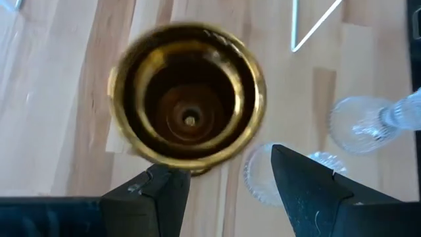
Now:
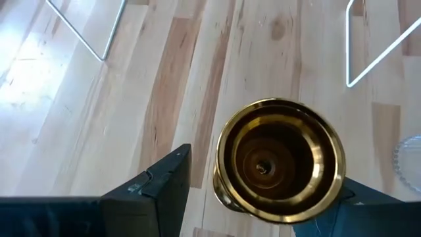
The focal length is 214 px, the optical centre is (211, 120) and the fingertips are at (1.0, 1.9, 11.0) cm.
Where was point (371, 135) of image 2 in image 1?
[310, 99]
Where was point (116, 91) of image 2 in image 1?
[38, 49]
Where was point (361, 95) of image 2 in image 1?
[304, 61]
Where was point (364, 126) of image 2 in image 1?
[305, 89]
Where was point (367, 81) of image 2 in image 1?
[310, 47]
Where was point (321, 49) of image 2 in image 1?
[270, 10]
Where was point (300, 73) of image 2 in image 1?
[249, 35]
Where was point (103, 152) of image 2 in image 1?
[28, 123]
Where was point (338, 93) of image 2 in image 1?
[284, 58]
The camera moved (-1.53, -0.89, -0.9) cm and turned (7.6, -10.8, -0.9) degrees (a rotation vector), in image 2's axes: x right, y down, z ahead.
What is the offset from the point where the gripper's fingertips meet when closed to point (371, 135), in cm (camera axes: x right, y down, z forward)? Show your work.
In image 1: (310, 99)
Lens distortion: small
Without the rotation = (310, 99) rotated by (-7.6, 10.8, 0.9) degrees = (364, 129)
Parallax in x = 364 − 371 = -7 px, too small to triangulate
Depth ≈ 24.4 cm
Right of the camera ≈ 18.5 cm
Down from the camera ≈ 1.8 cm
Offset = (right, down, depth) − fingertips = (18.5, 1.8, 24.4) − (1.0, 1.9, 11.0) = (17.5, -0.1, 13.4) cm
Between the fingers? no
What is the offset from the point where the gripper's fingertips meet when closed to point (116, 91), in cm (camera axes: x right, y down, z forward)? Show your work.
In image 1: (38, 49)
Lens distortion: small
Without the rotation = (38, 49) rotated by (-7.6, 10.8, 0.9) degrees = (101, 84)
Parallax in x = 101 − 116 = -15 px
Pixels from centre = 101 − 211 = -110 px
Depth = (focal length × move right − pixels from centre × move ahead) / parallax = (214 × (-1.53) − (-110) × (-0.9)) / (-15) = (-327.42 − 99) / (-15) = -426.42 / (-15) = 28.4 cm
Right of the camera ≈ -12.8 cm
Down from the camera ≈ -3.8 cm
Offset = (right, down, depth) − fingertips = (-12.8, -3.8, 28.4) − (1.0, 1.9, 11.0) = (-13.8, -5.7, 17.4) cm
Between the fingers? no
